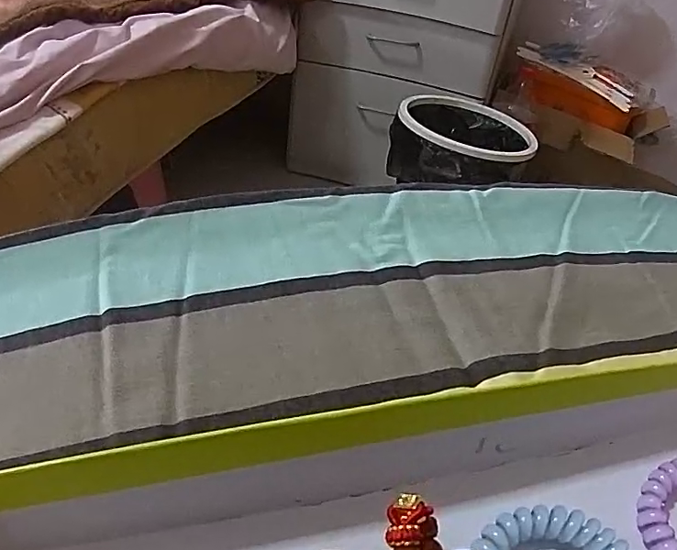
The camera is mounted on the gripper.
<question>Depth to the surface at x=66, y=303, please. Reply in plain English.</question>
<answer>The camera is 18.7 cm from the surface at x=66, y=303.</answer>
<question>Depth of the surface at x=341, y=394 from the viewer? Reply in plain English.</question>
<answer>16.7 cm.</answer>
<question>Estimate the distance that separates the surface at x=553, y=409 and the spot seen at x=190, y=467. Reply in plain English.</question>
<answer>Approximately 9.5 cm.</answer>
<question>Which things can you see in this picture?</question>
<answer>Striped fabric, coil hair ties, a small red and gold ornament, a trash bin, drawers, a bed with pink bedding, an orange container and cardboard</answer>
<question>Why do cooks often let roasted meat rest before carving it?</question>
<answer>So it keeps more of its juices</answer>
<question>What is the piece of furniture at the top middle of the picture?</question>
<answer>A set of drawers with metal handles</answer>
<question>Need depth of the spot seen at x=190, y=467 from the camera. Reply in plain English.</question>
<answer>11.8 cm, roughly.</answer>
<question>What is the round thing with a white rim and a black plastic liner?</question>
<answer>A trash bin</answer>
